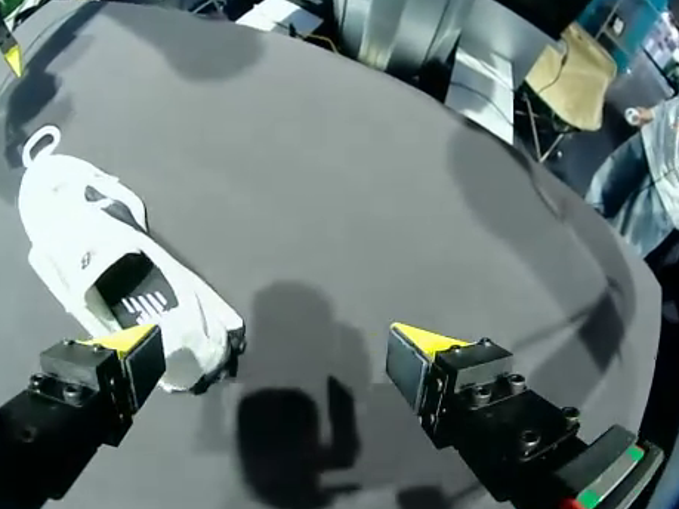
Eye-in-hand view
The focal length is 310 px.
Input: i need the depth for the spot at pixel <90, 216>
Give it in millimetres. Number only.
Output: 165
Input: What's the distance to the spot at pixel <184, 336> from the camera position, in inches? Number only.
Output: 6.2
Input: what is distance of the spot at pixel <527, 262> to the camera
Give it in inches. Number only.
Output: 12.9
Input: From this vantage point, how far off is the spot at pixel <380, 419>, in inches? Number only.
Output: 9.9
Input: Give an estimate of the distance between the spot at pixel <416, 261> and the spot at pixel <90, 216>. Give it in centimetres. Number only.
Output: 28.2
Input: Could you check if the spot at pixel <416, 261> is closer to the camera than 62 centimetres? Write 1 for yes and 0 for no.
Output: 1
